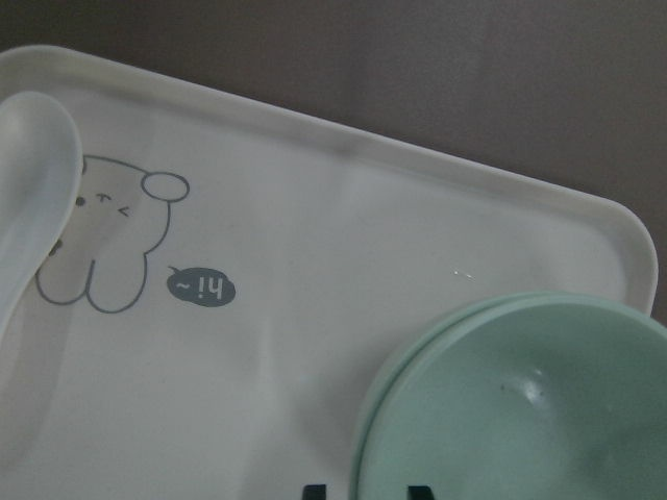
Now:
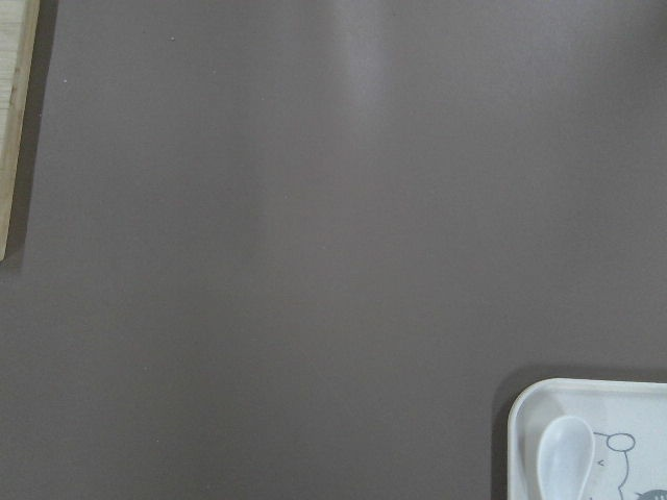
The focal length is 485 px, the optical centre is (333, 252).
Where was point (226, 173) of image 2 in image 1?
out of view
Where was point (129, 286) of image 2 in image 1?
out of view
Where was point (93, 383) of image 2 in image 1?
out of view
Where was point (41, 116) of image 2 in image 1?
out of view
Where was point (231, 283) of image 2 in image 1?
out of view
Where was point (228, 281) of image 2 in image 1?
out of view
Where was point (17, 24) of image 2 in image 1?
out of view
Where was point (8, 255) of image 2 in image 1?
out of view
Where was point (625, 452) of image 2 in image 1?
[169, 203]
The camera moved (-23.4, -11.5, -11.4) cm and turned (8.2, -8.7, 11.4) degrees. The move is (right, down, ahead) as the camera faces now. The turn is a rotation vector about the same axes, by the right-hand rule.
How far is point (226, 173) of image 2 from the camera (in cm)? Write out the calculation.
Same point in image 1: out of view, so can't triangulate
Estimated depth ≈ 35.3 cm
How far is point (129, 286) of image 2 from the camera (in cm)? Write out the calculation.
Same point in image 1: out of view, so can't triangulate
Estimated depth ≈ 34.2 cm
